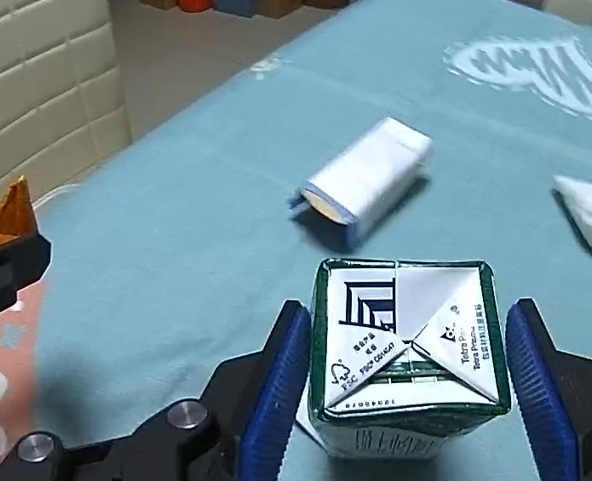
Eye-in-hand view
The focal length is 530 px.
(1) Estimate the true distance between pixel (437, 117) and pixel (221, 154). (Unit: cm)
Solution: 15 cm.
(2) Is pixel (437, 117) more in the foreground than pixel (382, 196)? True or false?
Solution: False.
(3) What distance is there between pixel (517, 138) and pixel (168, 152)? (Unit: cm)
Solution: 24 cm.
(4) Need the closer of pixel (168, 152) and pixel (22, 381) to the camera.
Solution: Pixel (22, 381).
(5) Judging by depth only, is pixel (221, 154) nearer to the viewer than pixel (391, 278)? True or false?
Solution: False.
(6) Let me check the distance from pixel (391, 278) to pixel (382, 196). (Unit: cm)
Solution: 15 cm.
